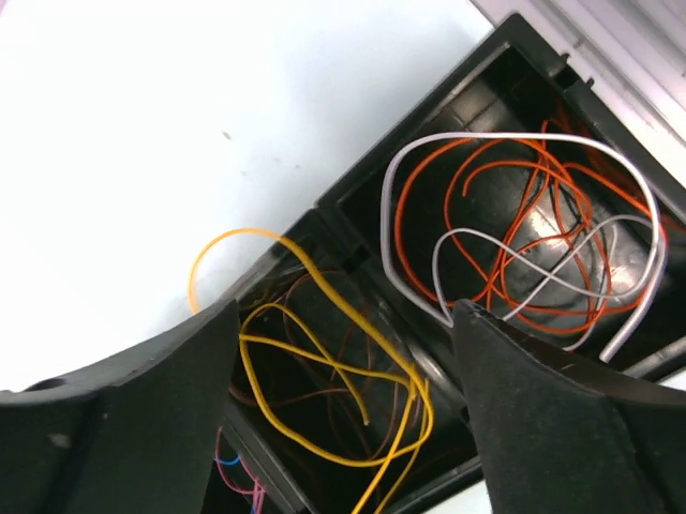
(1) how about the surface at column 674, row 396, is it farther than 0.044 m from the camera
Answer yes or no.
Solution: Yes.
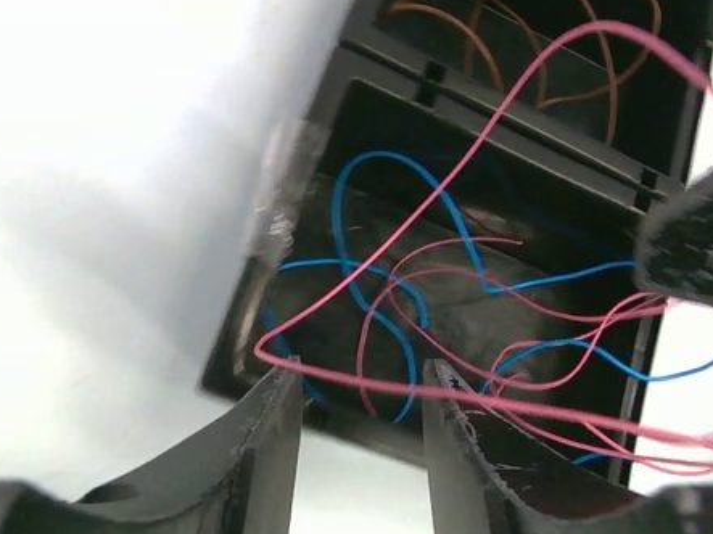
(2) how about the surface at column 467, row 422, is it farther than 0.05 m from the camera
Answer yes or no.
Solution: Yes.
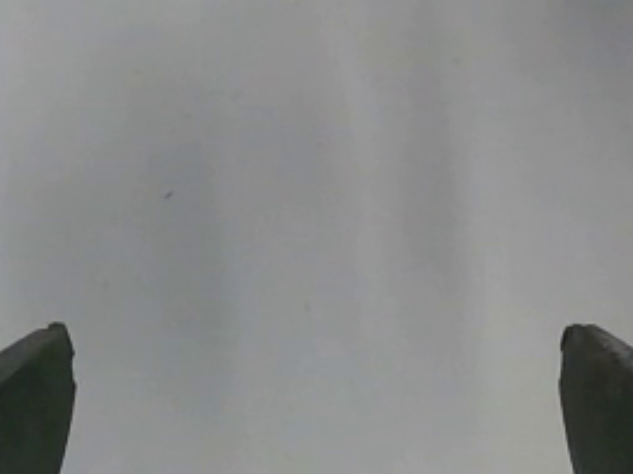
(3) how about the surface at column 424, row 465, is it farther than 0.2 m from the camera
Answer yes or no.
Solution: Yes.
